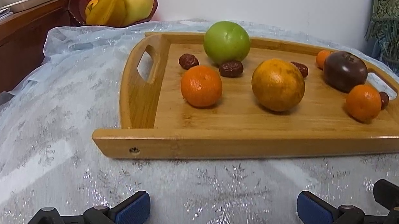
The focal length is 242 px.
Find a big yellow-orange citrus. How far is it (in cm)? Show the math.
Pixel: (278, 85)
Edge pixels: (251, 78), (304, 94)
Span in pixels = √((304 - 251)² + (94 - 78)²) = 55 px
Real span ≈ 5.3 cm
Depth = focal length × real span / span in pixels = 242 × 5.3 / 55 = 23.3 cm
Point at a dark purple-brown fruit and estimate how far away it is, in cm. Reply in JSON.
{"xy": [344, 71], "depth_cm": 28.8}
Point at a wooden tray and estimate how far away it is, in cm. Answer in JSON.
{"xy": [259, 142], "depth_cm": 18.5}
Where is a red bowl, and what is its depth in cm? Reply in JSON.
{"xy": [77, 0], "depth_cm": 43.5}
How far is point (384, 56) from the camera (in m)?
0.605
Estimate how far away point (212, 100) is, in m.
0.227
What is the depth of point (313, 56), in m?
0.408
